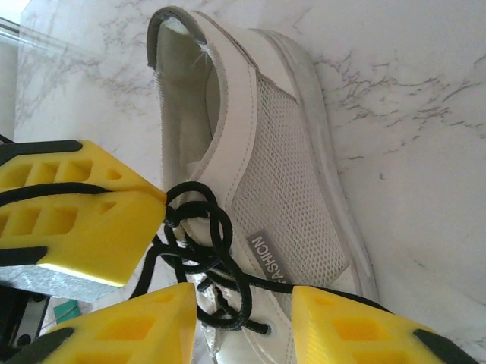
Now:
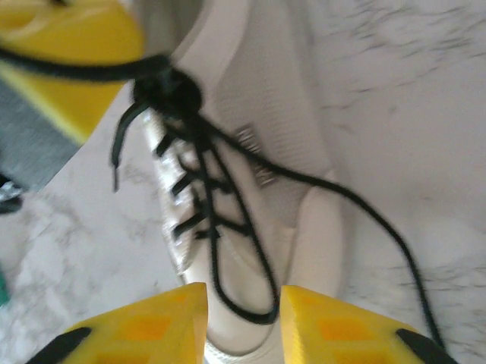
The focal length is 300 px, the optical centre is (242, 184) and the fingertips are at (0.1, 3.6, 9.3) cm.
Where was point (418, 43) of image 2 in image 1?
[400, 113]
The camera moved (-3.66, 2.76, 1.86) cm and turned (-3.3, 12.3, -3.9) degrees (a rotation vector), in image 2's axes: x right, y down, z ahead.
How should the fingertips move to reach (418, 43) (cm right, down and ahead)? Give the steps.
Match in image 1: (400, 113)
Lens distortion: small
Without the rotation = (400, 113) rotated by (3.3, -12.3, 3.9) degrees = (331, 109)
Disparity in x = 331 - 418 = -87 px
Pixels from centre = 331 - 242 = 89 px
Depth = (focal length × move right - pixels from centre × move ahead) / disparity = (300 × (-3.66) - 89 × 1.86) / (-87) = (-1098 - 165.54) / (-87) = -1263.54 / (-87) = 14.5 cm
Right of the camera ≈ 8.6 cm
Down from the camera ≈ -7.0 cm
Offset = (right, down, depth) - fingertips = (8.6, -7.0, 14.5) - (0.1, 3.6, 9.3) = (8.5, -10.6, 5.2) cm
Between the fingers? no
